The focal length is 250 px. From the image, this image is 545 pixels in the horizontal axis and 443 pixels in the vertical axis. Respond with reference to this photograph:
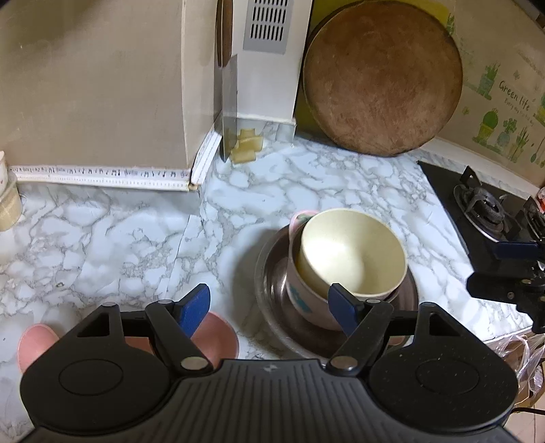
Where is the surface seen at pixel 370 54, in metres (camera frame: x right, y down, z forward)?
(0.196, -0.333, 0.384)

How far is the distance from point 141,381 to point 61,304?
317 mm

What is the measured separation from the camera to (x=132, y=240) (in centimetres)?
32.9

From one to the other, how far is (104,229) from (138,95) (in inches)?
8.15

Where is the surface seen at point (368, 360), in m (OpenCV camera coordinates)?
(0.028, 0.038, 0.061)

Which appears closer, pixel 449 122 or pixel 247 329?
pixel 247 329

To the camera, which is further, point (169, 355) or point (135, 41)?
point (135, 41)

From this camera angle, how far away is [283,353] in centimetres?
25.5

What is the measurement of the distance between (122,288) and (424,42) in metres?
0.674

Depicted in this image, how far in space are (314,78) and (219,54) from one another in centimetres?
19.9

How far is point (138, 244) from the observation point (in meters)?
0.326

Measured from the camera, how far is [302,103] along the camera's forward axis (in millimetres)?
520

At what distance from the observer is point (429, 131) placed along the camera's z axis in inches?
20.02

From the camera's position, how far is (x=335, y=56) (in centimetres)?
39.5

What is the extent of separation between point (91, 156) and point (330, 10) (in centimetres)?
51.6

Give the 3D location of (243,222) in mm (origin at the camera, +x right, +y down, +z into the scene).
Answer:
(-39, -7, 380)

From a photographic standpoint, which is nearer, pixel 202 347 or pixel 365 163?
pixel 202 347

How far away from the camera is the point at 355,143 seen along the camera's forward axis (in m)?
0.552

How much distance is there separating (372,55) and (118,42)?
435 mm

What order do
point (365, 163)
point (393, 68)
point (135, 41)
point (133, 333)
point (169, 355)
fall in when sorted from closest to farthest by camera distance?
point (169, 355), point (133, 333), point (135, 41), point (393, 68), point (365, 163)

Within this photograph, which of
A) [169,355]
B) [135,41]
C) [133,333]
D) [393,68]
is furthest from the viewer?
[393,68]

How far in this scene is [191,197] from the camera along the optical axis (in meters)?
0.345

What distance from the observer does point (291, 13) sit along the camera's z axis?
1.138 feet
